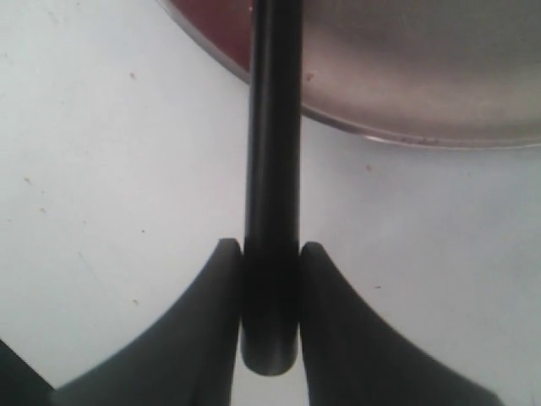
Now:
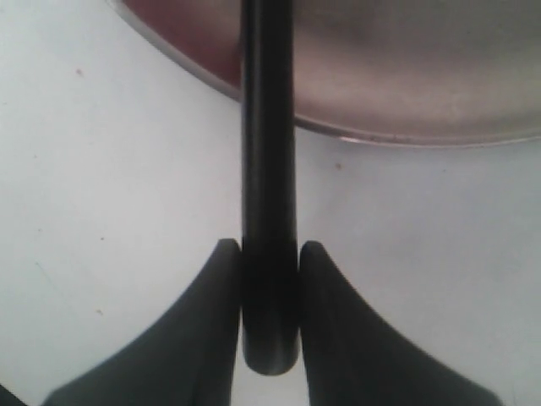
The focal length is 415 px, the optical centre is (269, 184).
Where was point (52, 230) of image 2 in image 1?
[96, 221]
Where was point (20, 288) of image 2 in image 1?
[61, 276]
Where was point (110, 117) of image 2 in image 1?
[156, 116]
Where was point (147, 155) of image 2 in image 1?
[189, 152]
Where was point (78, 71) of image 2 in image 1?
[129, 73]
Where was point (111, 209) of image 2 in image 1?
[152, 203]
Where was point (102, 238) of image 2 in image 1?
[142, 231]
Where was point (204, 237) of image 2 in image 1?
[240, 231]
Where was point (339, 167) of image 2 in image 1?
[371, 168]
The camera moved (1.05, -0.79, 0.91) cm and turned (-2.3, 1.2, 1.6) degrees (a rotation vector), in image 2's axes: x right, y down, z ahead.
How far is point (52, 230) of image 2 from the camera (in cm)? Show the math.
In image 1: (96, 221)
Lens distortion: small
With the camera's turn undone = (96, 221) rotated by (2.3, -1.2, -1.6) degrees = (87, 209)
Disparity in x = 87 - 52 = 35 px
Pixels from centre = 87 - 269 = -182 px
Depth = (focal length * move right - pixels from centre * move ahead) / disparity = (415 * 1.05 - (-182) * 0.91) / 35 = (435.75 - (-165.62)) / 35 = 601.37 / 35 = 17.2 cm
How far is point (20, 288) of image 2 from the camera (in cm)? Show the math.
In image 1: (61, 276)
Lens distortion: small
With the camera's turn undone = (61, 276) rotated by (2.3, -1.2, -1.6) degrees = (54, 265)
Disparity in x = 54 - 20 = 34 px
Pixels from centre = 54 - 269 = -215 px
Depth = (focal length * move right - pixels from centre * move ahead) / disparity = (415 * 1.05 - (-215) * 0.91) / 34 = (435.75 - (-195.65)) / 34 = 631.4 / 34 = 18.6 cm
